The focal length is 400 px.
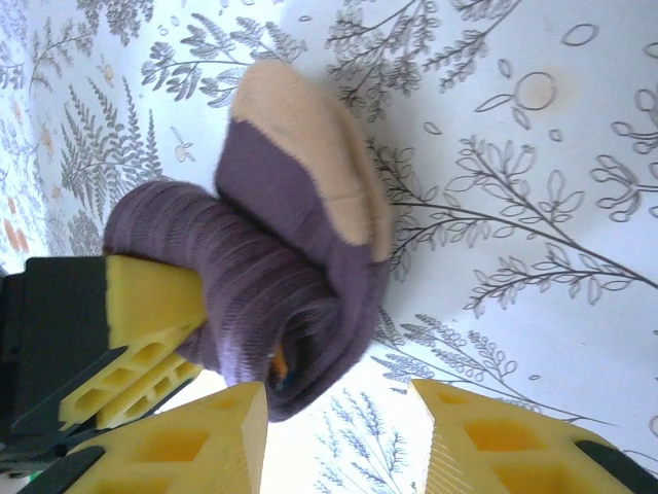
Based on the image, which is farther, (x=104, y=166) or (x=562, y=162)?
(x=104, y=166)

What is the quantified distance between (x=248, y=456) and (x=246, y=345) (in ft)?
0.151

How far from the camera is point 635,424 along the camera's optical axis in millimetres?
102

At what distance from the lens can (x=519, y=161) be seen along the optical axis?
0.103 m

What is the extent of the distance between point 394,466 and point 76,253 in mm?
305

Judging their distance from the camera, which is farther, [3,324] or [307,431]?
[307,431]

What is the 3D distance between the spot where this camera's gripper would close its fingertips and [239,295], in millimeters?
46

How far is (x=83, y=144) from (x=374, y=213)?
0.239m

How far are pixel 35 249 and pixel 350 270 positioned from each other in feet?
1.381

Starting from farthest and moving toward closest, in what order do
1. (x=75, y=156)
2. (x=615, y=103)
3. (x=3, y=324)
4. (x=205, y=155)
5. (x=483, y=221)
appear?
1. (x=75, y=156)
2. (x=205, y=155)
3. (x=3, y=324)
4. (x=483, y=221)
5. (x=615, y=103)

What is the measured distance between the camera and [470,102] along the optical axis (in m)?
0.107

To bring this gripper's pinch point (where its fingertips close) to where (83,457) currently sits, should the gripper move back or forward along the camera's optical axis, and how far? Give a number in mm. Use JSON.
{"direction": "back", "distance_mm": 32}

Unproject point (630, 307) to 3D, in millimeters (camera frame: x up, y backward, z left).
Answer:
(-15, -96, -72)

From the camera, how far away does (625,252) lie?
0.308 feet

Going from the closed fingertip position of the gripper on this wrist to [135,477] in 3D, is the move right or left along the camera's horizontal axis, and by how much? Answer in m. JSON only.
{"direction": "left", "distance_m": 0.030}

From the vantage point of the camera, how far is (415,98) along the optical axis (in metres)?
0.116

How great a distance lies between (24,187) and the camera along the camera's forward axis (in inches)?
14.69

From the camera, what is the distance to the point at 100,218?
281 millimetres

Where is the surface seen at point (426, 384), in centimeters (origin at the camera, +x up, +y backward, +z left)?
(-2.9, -8.6, -2.0)

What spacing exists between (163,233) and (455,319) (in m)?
0.104

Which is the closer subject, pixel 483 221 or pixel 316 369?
pixel 483 221

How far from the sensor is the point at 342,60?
12.7 cm

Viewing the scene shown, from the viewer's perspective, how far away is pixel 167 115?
196mm

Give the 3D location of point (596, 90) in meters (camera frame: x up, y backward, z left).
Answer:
(0.035, -0.089, -0.059)

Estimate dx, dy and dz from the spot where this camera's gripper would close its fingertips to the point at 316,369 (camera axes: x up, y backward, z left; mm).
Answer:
(-8, -47, 7)

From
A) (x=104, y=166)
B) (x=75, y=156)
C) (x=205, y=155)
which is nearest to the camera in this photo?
(x=205, y=155)
